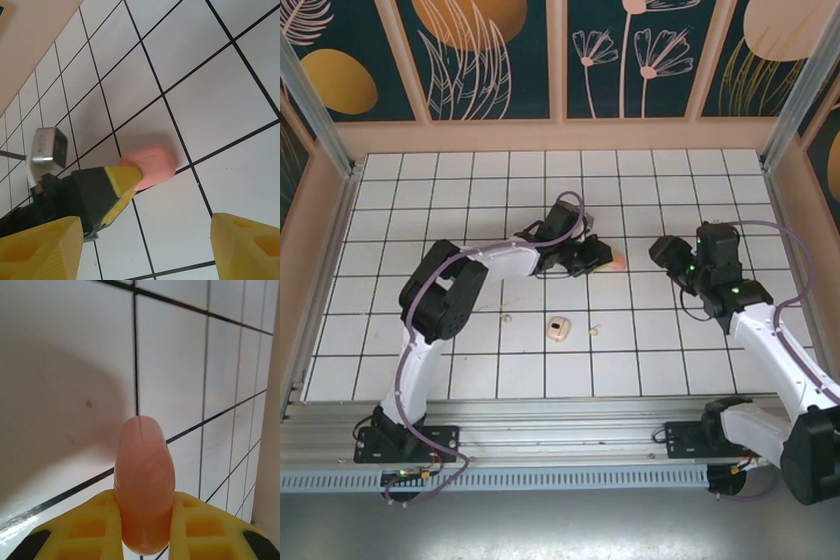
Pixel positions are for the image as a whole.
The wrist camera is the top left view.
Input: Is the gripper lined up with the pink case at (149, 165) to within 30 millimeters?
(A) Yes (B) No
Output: B
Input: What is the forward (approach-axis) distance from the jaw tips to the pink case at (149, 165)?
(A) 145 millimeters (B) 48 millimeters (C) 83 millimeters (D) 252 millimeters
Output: A
